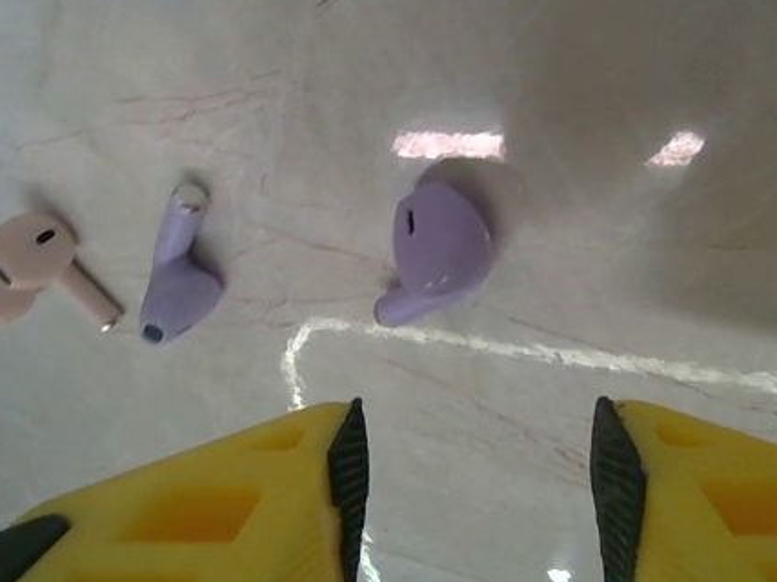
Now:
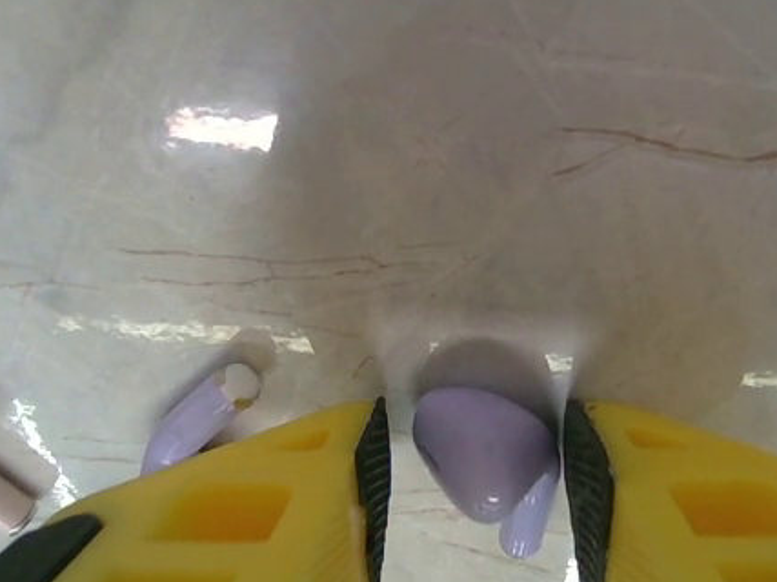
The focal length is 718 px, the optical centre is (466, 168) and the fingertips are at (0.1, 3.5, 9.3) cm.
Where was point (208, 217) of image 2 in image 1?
[148, 69]
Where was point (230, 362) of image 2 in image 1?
[190, 186]
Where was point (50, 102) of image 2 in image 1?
out of view
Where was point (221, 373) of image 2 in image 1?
[180, 191]
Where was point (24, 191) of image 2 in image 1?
[61, 64]
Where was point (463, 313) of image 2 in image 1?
[306, 130]
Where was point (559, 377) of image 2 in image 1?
[382, 180]
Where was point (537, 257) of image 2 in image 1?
[331, 74]
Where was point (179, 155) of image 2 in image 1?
[123, 25]
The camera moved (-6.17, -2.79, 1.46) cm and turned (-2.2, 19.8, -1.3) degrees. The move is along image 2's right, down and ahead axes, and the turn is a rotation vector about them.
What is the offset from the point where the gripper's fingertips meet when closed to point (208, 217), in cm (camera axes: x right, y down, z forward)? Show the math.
Same point in image 1: (148, 69)
Lens distortion: small
With the camera's turn undone = (148, 69) rotated by (2.2, -19.8, 1.3) degrees = (-220, -2)
Parallax in x = -220 - 208 = -428 px
Pixels from centre = -220 - 466 = -686 px
Depth = (focal length * move right - pixels from centre * move ahead) / parallax = (718 * (-6.17) - (-686) * 1.46) / (-428) = (-4430.06 - (-1001.56)) / (-428) = -3428.5 / (-428) = 8.0 cm
Right of the camera = (x - centre x) * depth / focal length = (208 - 466) * 8.0 / 718 = -2.9 cm
Down from the camera = (y - centre y) * depth / focal length = (217 - 168) * 8.0 / 718 = 0.5 cm
From the fingertips = (right, down, depth) - fingertips = (-2.9, 0.5, 8.0) - (0.1, 3.5, 9.3) = (-3.0, -3.0, -1.3) cm
Between the fingers? no
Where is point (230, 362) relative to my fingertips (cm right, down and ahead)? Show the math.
Same point in image 1: (190, 186)
Lens distortion: small
With the camera's turn undone = (190, 186) rotated by (2.2, -19.8, 1.3) degrees = (-154, 148)
Parallax in x = -154 - 230 = -384 px
Pixels from centre = -154 - 466 = -620 px
Depth = (focal length * move right - pixels from centre * move ahead) / parallax = (718 * (-6.17) - (-620) * 1.46) / (-384) = (-4430.06 - (-905.2)) / (-384) = -3524.86 / (-384) = 9.2 cm
Right of the camera = (x - centre x) * depth / focal length = (230 - 466) * 9.2 / 718 = -3.0 cm
Down from the camera = (y - centre y) * depth / focal length = (362 - 168) * 9.2 / 718 = 2.5 cm
From the fingertips = (right, down, depth) - fingertips = (-3.0, 2.5, 9.2) - (0.1, 3.5, 9.3) = (-3.1, -1.0, -0.1) cm
Between the fingers? maybe
